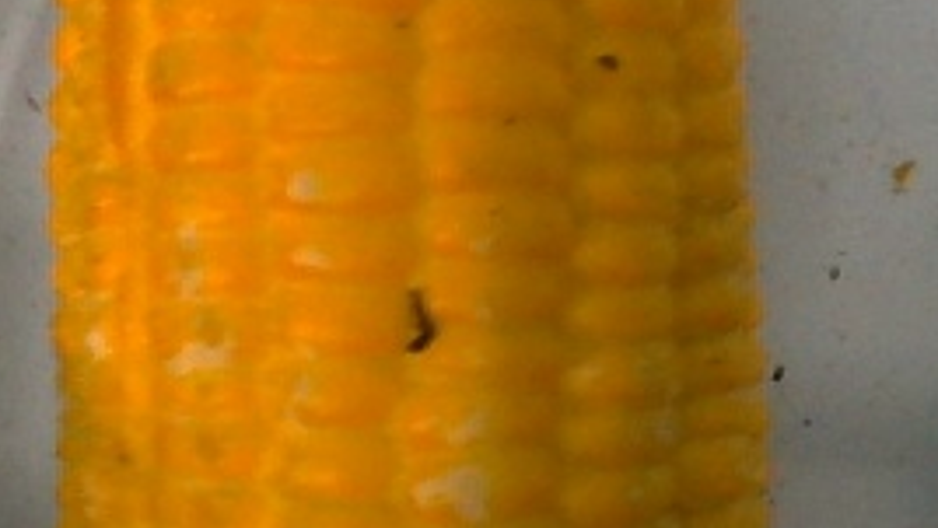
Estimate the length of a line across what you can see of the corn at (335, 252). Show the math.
Physical size ~ 4.3 cm
Edges: (54, 259), (754, 244)
Size in the image = sqrt((754 - 54)**2 + (259 - 244)**2) = 700 px
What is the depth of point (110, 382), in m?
0.081
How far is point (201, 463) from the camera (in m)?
0.078
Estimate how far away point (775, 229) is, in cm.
12.2
